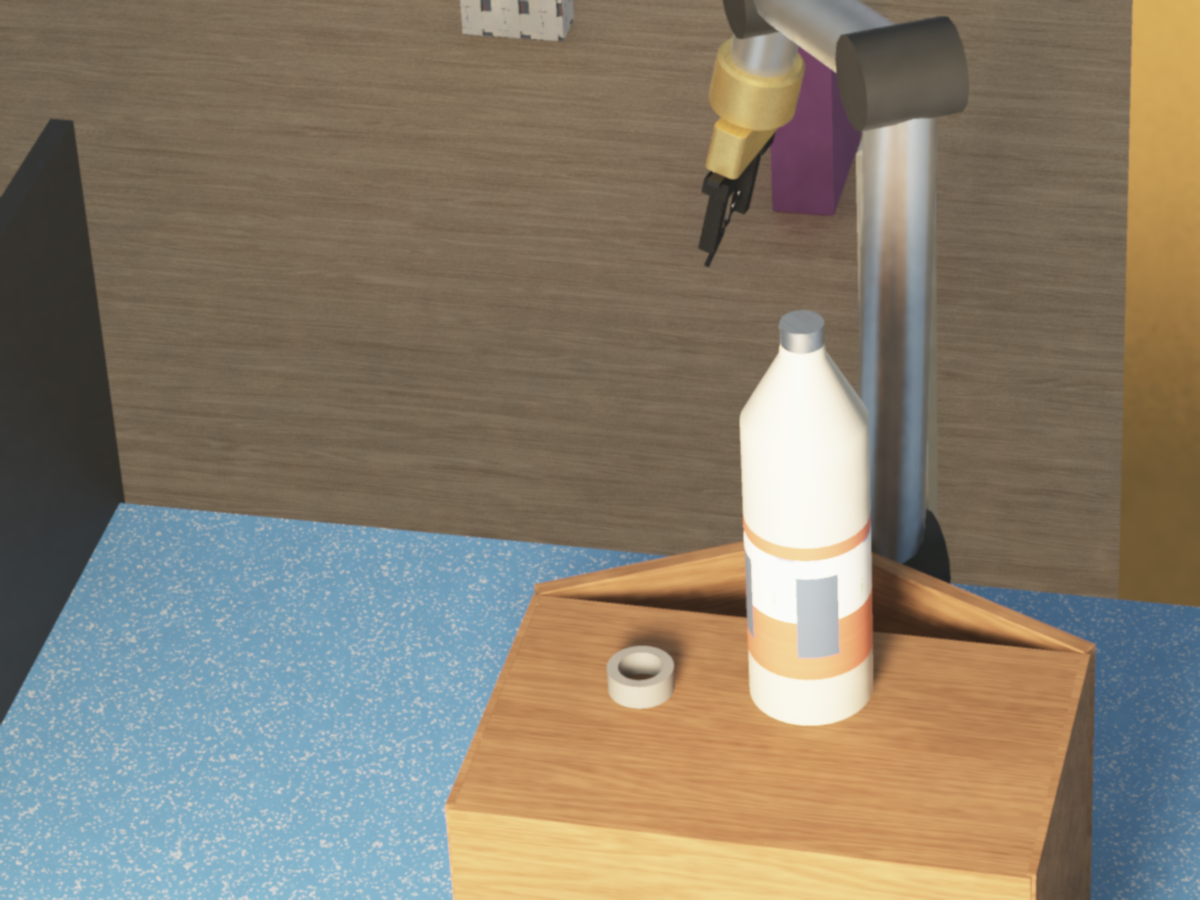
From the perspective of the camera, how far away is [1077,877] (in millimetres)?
3209

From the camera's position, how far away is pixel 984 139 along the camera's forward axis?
605.8 centimetres

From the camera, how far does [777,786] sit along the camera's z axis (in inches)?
119.72

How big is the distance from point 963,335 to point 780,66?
6.939 ft

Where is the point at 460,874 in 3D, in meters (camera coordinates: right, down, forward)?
(-0.098, 0.297, 3.071)

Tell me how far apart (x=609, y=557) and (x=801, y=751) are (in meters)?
0.686

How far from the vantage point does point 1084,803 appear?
3.206 metres

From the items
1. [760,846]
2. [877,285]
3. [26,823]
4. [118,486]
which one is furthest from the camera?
[118,486]

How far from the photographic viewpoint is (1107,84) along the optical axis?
6.163 m

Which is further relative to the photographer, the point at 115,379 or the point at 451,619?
the point at 115,379

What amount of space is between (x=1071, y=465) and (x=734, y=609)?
7.139 ft

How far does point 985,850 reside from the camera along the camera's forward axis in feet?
9.759

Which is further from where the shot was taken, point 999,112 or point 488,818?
point 999,112

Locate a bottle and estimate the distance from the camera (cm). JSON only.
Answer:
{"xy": [807, 533], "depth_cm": 299.9}

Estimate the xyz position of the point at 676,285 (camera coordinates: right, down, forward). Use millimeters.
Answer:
(101, -217, 5792)

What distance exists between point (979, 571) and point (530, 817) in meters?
2.277

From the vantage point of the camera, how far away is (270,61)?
633.0cm

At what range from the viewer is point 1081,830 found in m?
3.204
